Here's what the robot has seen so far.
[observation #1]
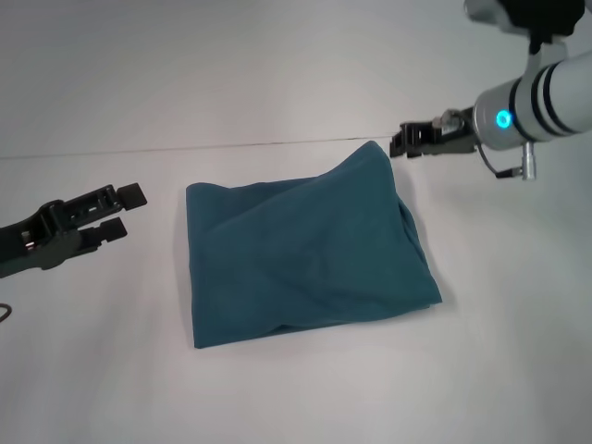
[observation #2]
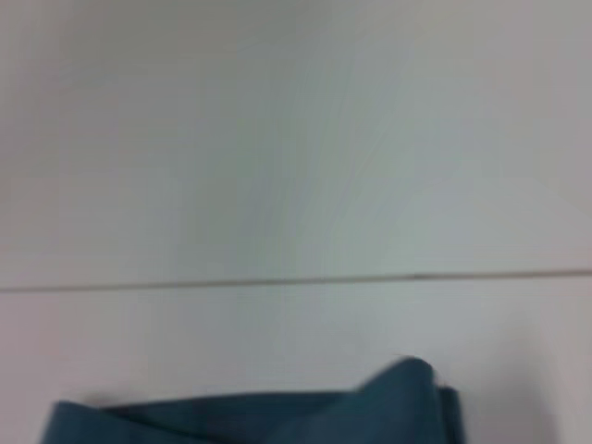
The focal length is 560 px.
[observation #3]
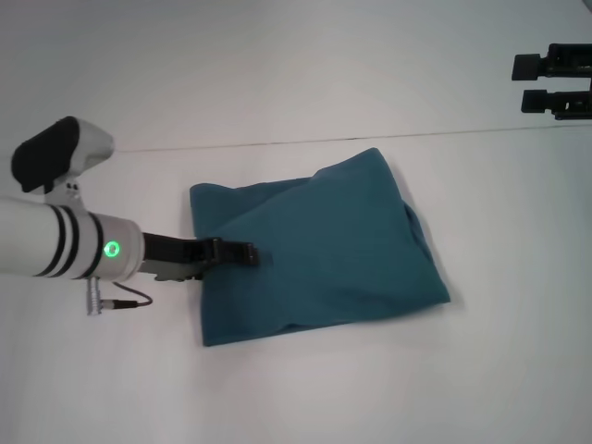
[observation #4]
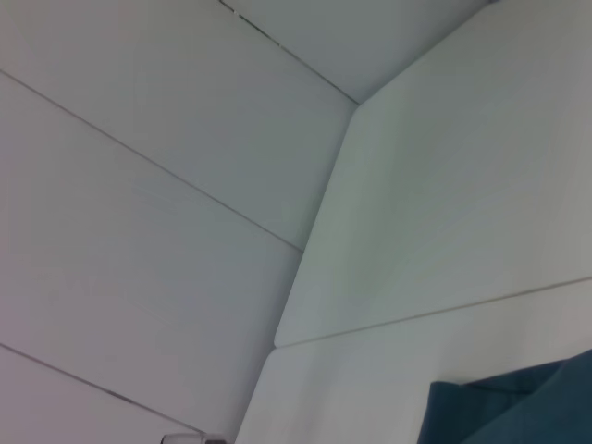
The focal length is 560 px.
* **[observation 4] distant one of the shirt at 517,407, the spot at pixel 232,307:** The spot at pixel 232,307.
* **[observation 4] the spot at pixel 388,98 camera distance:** 1141mm.
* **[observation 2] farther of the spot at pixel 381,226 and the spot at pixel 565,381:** The spot at pixel 381,226.
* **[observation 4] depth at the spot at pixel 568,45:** 703mm.
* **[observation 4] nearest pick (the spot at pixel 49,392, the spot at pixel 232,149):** The spot at pixel 49,392.
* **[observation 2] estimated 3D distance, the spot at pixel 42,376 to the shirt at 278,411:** 183mm.
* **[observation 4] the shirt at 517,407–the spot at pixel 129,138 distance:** 783mm.
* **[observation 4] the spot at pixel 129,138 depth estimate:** 1011mm.
